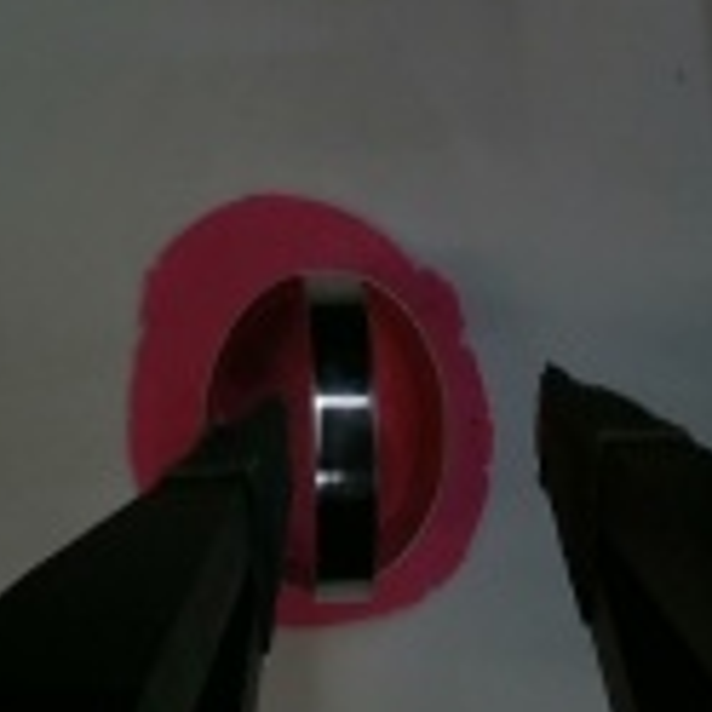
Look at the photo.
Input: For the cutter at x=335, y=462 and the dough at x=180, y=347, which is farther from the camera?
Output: the dough
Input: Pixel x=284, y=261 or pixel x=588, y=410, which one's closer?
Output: pixel x=588, y=410
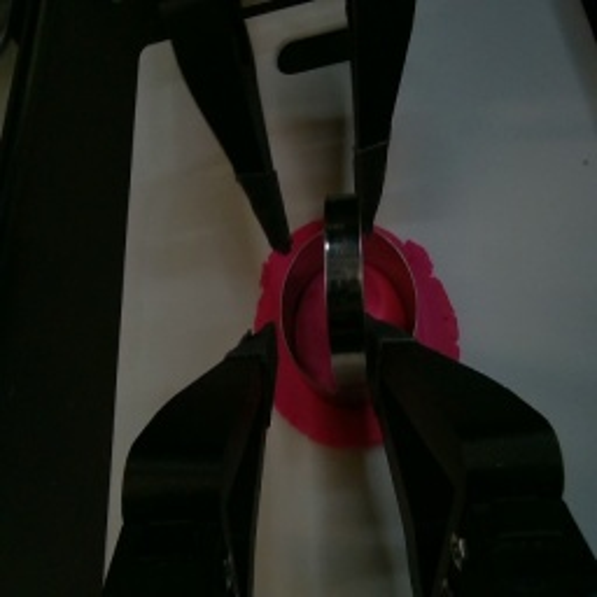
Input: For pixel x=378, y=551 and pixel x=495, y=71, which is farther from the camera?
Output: pixel x=495, y=71
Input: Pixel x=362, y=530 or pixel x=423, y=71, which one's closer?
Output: pixel x=362, y=530
